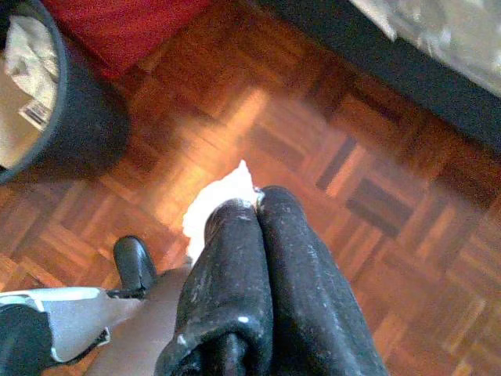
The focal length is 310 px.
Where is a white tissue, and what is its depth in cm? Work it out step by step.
Position in the image: (30, 54)
Edges: (27, 92), (37, 20)
Span in the image = sqrt((37 - 27)^2 + (92 - 20)^2) = 73 px
True span ≈ 11.3 cm
Depth = focal length * true span / span in the image = 310 * 11.3 / 73 = 48.0 cm
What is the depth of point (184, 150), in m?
0.672
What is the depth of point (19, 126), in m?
0.514
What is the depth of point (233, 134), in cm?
67.3
